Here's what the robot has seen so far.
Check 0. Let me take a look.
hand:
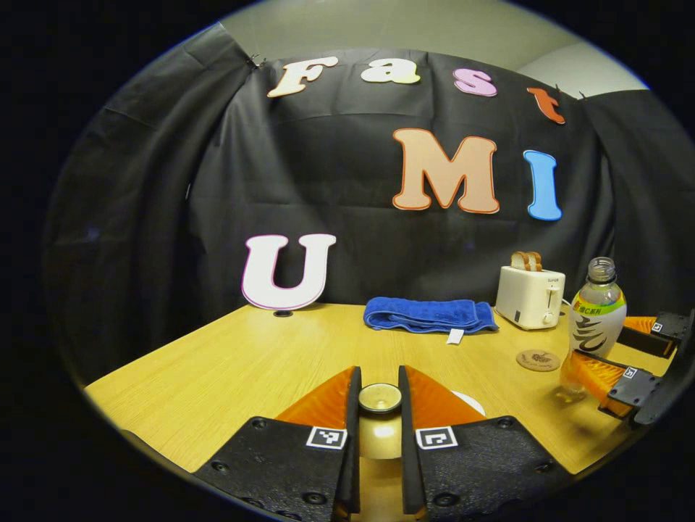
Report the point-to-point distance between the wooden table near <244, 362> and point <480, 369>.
around 38.0 cm
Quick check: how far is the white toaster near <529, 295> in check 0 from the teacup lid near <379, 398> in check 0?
around 50.5 cm
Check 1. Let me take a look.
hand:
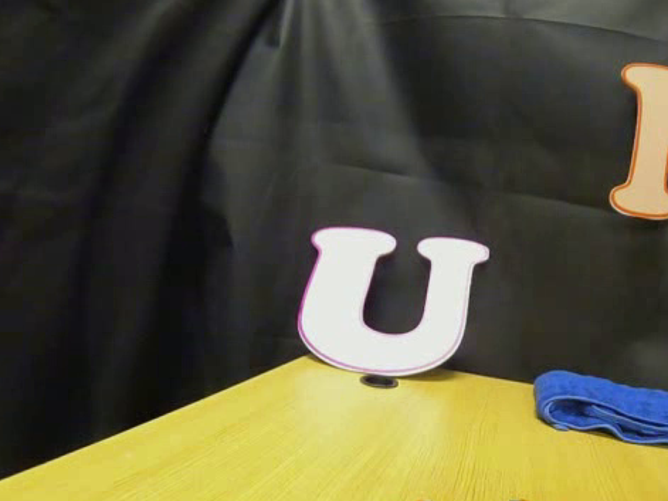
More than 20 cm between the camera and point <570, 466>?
yes
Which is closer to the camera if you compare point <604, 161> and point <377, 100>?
point <604, 161>
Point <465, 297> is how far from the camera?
around 72.2 cm
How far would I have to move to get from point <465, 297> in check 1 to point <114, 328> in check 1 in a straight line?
around 58.0 cm
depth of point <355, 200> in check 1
around 82.0 cm
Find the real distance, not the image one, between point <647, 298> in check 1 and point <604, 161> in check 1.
around 27.0 cm
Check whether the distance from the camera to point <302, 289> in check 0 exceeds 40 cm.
yes
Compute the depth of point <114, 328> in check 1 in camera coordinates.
around 65.4 cm
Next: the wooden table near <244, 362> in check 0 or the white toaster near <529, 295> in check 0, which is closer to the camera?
the wooden table
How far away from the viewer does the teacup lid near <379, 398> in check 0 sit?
around 10.9 cm
